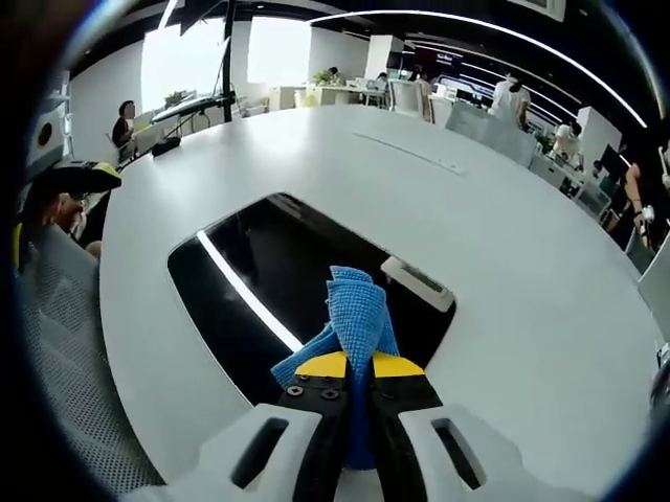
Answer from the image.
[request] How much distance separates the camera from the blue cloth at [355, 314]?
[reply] Approximately 108 mm
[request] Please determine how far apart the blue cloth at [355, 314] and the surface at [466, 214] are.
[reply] Approximately 247 mm
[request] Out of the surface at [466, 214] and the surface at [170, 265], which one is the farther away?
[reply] The surface at [466, 214]
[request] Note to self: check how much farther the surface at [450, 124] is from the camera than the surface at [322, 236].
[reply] Approximately 650 mm
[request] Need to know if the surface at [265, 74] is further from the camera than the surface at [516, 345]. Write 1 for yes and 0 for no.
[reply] 1
